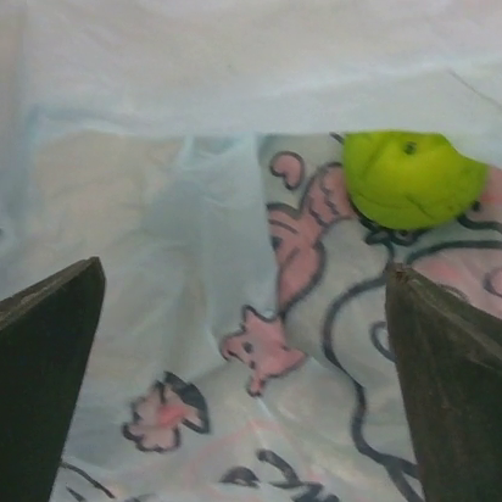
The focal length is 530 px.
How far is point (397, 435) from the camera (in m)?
0.237
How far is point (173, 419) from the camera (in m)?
0.259
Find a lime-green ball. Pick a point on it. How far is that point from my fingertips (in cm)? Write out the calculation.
Where the fingertips would meet: pixel (240, 273), depth ≈ 14.9 cm
Lime-green ball: pixel (412, 178), depth ≈ 21.7 cm
Ahead = object depth − fingertip depth = 21.7 − 14.9 = 6.8 cm
Right of the fingertips ≈ 6.8 cm
Down from the fingertips ≈ -3.0 cm
Distance = √(ahead² + right² + down²) = √(6.8² + 6.8² + (-3.0)²) = 10.1 cm
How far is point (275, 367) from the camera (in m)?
0.258
